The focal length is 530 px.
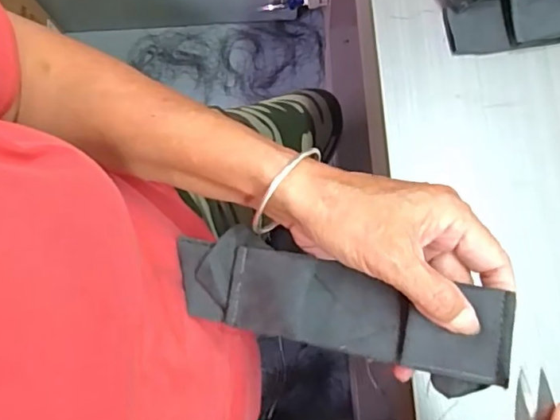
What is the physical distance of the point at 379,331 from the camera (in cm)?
28.3

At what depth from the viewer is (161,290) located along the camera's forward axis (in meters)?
0.295

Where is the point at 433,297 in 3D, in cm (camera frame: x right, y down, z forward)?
(7.3, 4.1, 24.9)

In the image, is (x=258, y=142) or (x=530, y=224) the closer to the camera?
(x=258, y=142)

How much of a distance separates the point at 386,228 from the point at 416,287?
0.031 metres

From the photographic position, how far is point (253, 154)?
278 mm

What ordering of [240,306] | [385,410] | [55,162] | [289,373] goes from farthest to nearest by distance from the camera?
[289,373]
[385,410]
[240,306]
[55,162]

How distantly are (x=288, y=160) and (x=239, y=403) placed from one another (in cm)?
19.8

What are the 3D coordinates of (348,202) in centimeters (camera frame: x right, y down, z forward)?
(3.4, -0.4, 25.7)

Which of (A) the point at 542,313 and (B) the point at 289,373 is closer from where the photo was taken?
(A) the point at 542,313

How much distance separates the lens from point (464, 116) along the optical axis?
433 millimetres

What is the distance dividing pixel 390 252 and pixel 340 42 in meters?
0.833

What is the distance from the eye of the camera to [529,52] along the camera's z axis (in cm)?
43.1

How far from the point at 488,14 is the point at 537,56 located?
0.056 meters

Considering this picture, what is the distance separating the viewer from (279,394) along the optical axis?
1103 millimetres

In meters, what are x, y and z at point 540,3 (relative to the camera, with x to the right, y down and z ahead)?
(0.215, -0.170, 0.412)

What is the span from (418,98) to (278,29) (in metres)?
0.884

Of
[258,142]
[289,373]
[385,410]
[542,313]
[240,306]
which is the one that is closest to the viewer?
[258,142]

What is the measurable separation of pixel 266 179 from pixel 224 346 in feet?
0.441

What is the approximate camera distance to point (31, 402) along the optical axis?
0.667 feet

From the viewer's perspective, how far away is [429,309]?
254mm

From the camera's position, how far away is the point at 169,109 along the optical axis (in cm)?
29.3

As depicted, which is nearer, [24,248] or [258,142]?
[24,248]
